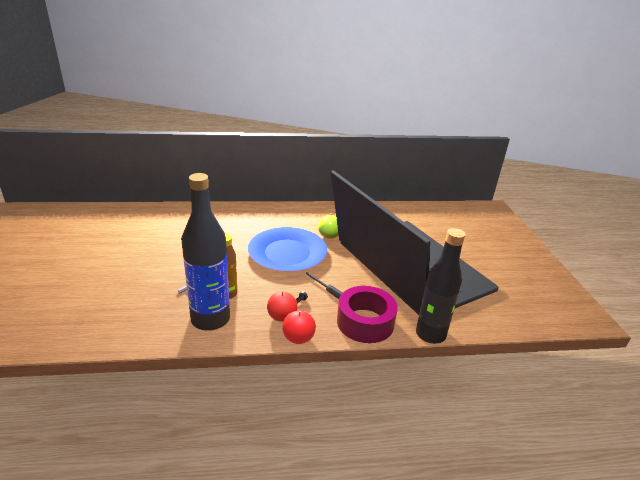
How wide is the roll of tape at pixel (366, 325), so I know how far to open the claw? Measure in cm.
Answer:
10.8 centimetres
How wide is the bottle at pixel (205, 261), so I know how far to open the claw? Measure in cm.
Answer:
7.3 centimetres
Which is at a greater distance from the camera, the laptop at pixel (395, 247) or the bottle at pixel (205, 261)?
Answer:
The laptop
How far does the roll of tape at pixel (366, 325) lie from the point of view of this shot? Measure in cm.
Answer:
87.3 centimetres
